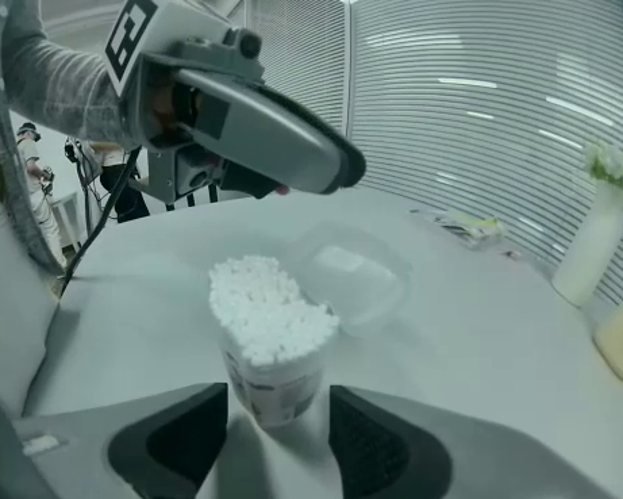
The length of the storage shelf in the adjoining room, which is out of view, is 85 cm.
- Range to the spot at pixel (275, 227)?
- 370 millimetres
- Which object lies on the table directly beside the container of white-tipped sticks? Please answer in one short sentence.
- A clear, translucent lid lies on the table beside the container.
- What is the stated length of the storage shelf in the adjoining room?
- 85 cm
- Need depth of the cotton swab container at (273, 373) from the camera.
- 65 millimetres
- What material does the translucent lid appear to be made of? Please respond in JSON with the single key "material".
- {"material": "plastic"}
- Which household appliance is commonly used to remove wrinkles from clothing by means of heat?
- An iron
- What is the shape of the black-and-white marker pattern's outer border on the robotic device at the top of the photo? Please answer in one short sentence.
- The outer border of the pattern is four-sided, resembling a square seen at an angle.
